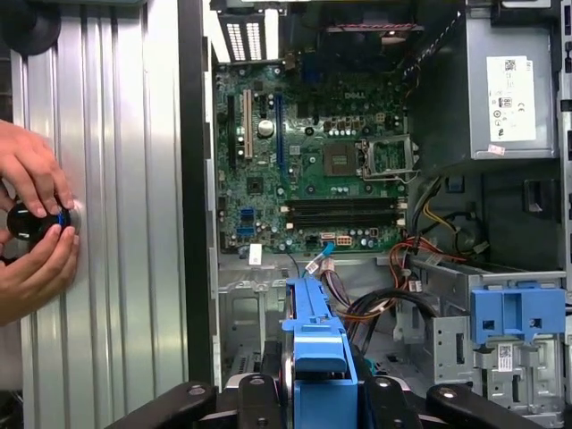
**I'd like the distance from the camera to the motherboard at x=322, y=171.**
Approximately 45.8cm.

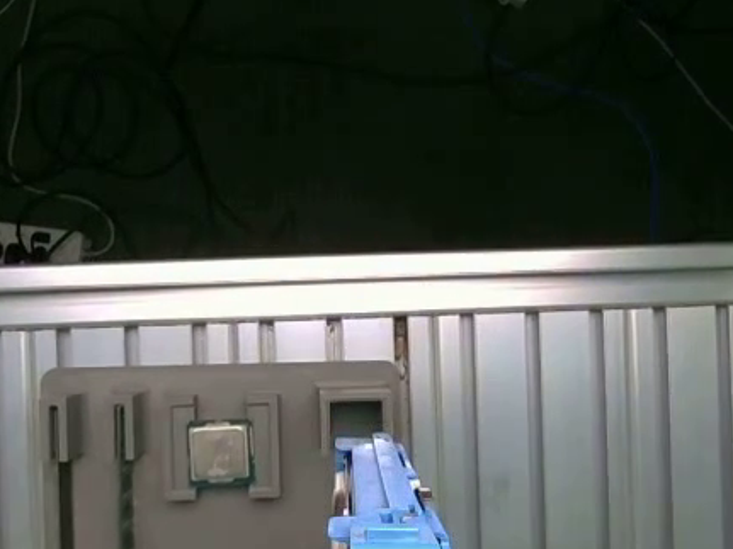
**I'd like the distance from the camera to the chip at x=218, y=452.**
Approximately 37.0cm.

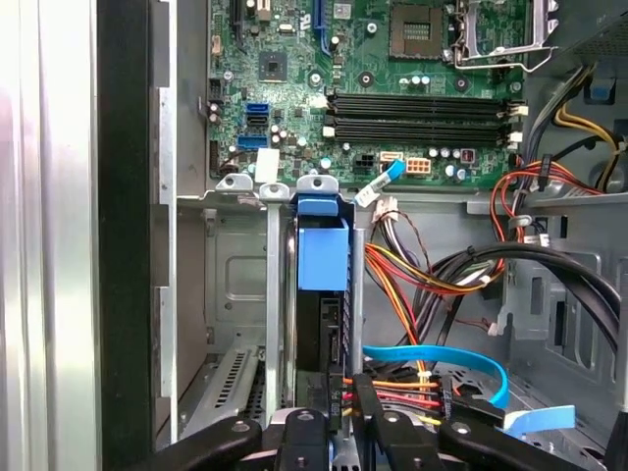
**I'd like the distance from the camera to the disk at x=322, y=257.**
Approximately 16.3cm.

